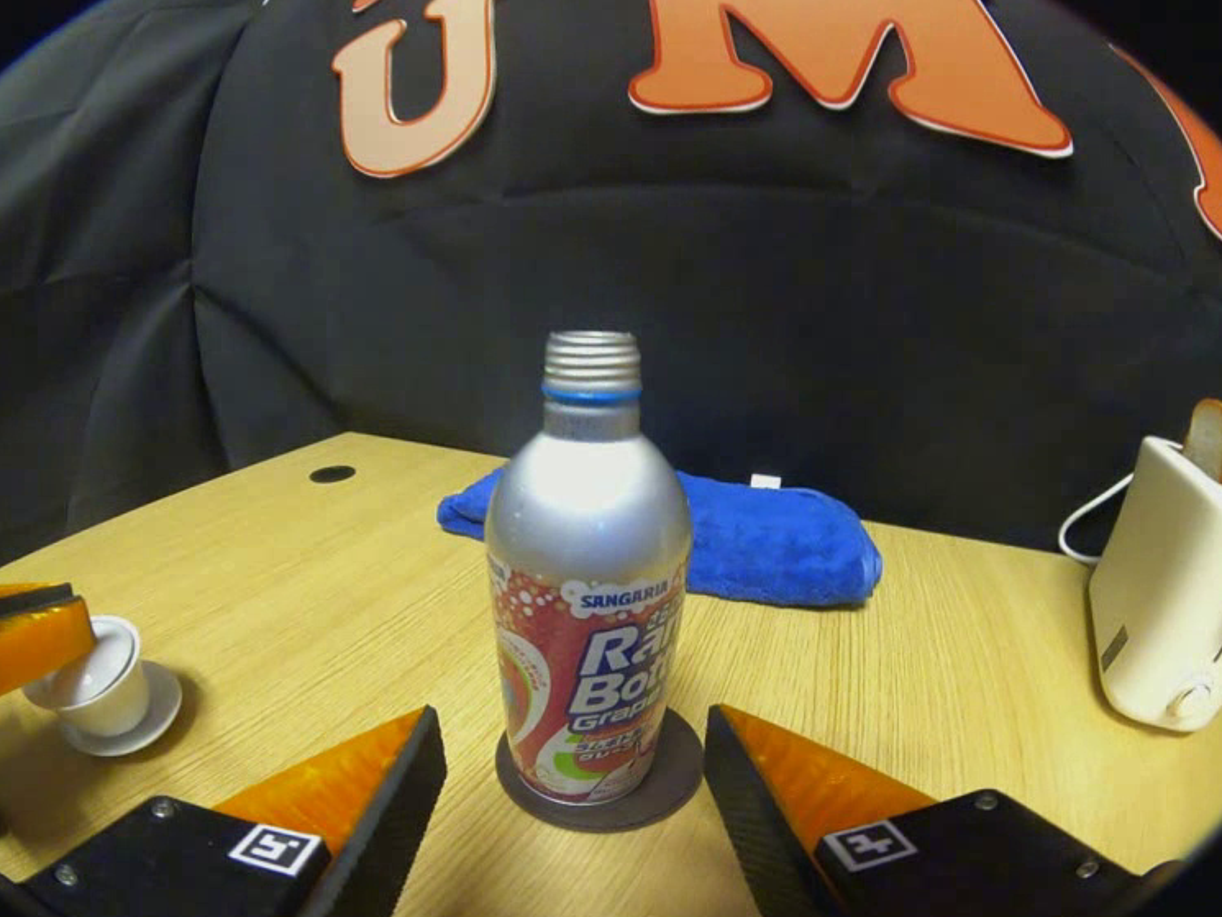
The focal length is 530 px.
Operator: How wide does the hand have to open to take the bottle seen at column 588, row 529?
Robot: Side to side, the width of the bottle seen at column 588, row 529 is about 5.0 cm.
